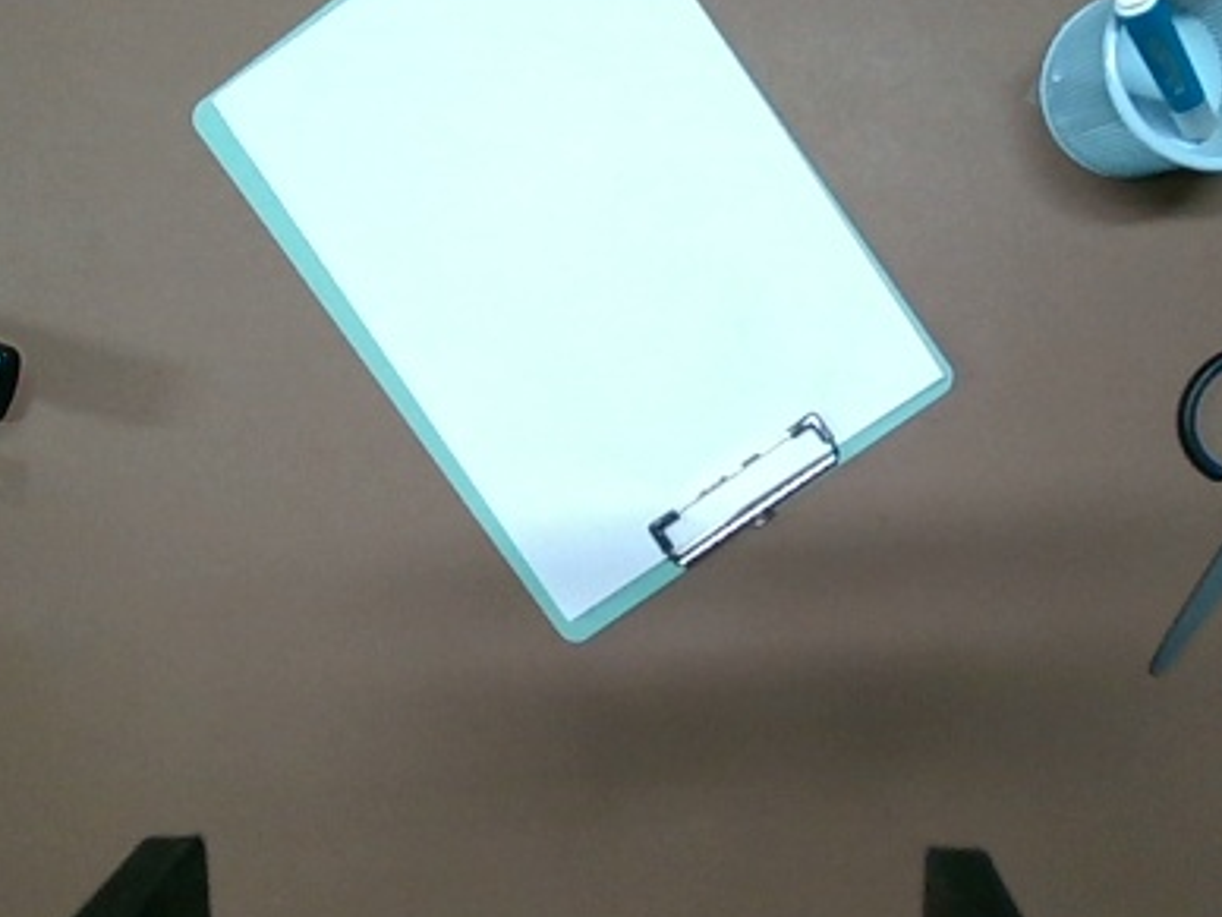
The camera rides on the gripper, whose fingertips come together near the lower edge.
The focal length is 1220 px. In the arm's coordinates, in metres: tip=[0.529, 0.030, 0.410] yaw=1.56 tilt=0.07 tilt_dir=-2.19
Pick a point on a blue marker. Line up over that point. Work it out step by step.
Blue marker: pixel (1141, 11)
Where the gripper would land: (677, 496)
Error right in the picture ~ 0.170 m
Error up in the picture ~ 0.188 m
Picture right, in the arm's axes = (cos(yaw), sin(yaw)) = (cos(1.56), sin(1.56)) = (0.011, 1.000)
Picture up, in the arm's axes = (-sin(yaw), cos(yaw)) = (-1.000, 0.011)
Move = error right * picture right + error up * picture up = 0.170 * (0.011, 1.000) + 0.188 * (-1.000, 0.011) = (-0.186, 0.172) m
Target = tip + move = (0.529, 0.030) + (-0.186, 0.172) = (0.343, 0.202) m
Distance to move = sqrt((-0.186)**2 + 0.172**2) = 0.253 m
Already lined up (within 0.02 m)? 0.253 >= 0.02, so no
